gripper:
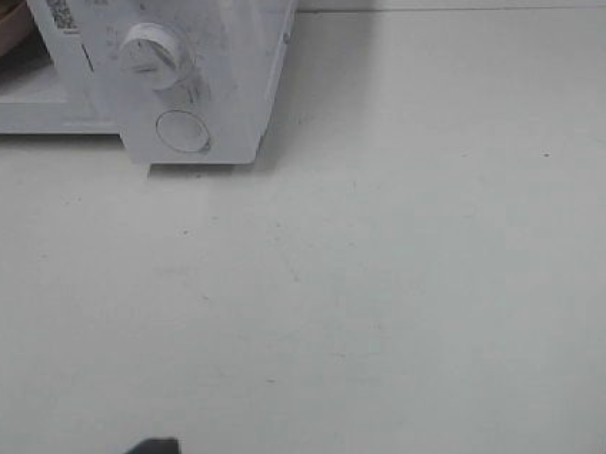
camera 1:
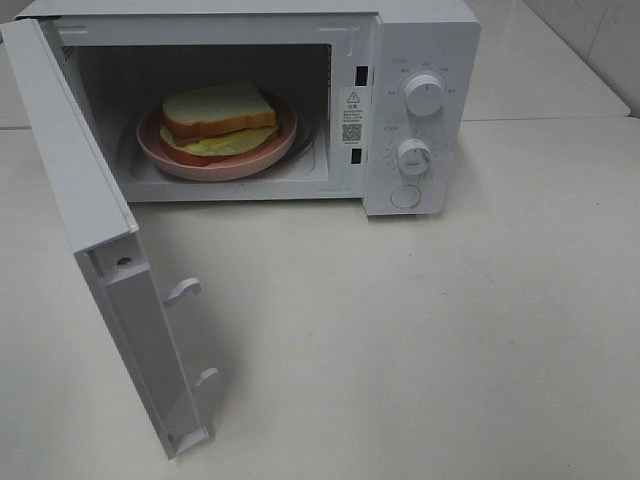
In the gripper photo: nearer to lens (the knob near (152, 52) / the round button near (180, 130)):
knob
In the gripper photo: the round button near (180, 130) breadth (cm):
3.6
